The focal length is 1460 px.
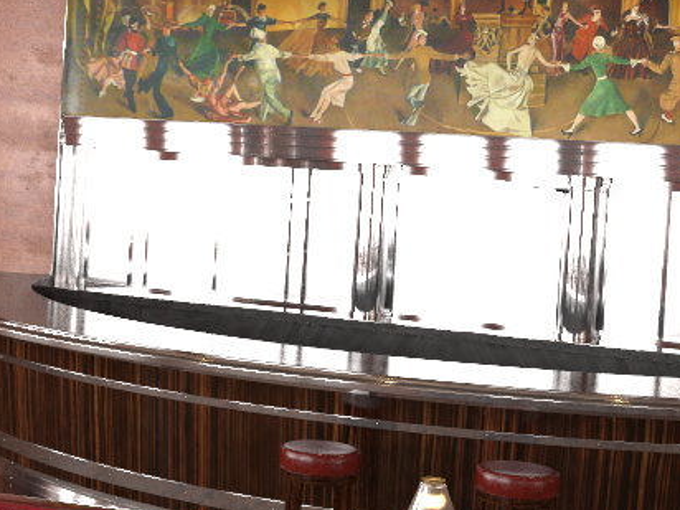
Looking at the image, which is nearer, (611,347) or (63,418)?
(63,418)

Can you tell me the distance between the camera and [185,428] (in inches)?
280

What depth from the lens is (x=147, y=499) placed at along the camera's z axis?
728 centimetres

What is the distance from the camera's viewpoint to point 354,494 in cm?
679

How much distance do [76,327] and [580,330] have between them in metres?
3.39

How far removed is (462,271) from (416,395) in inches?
136

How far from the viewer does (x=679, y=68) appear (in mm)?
9040

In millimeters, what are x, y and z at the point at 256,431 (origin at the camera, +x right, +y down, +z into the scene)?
(-395, 831, 6923)

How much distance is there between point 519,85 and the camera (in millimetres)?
9408

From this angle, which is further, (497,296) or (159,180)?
(159,180)

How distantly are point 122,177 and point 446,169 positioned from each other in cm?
249

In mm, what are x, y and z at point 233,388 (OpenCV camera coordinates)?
(-506, 632, 6945)

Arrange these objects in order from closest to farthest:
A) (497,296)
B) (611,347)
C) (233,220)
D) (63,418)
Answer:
(63,418), (611,347), (497,296), (233,220)

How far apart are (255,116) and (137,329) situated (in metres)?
2.84

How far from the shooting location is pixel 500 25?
9439 millimetres

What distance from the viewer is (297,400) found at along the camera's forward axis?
6819 mm

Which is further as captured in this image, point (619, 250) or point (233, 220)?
point (233, 220)

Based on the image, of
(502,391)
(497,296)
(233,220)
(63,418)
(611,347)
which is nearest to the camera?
(502,391)

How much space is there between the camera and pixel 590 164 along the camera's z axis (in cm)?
924

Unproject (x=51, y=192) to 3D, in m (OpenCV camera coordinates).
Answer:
(-2.12, -0.46, 10.64)

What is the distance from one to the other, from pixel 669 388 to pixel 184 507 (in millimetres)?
2371

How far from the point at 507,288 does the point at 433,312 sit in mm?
538

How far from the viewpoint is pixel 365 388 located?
6.44 meters
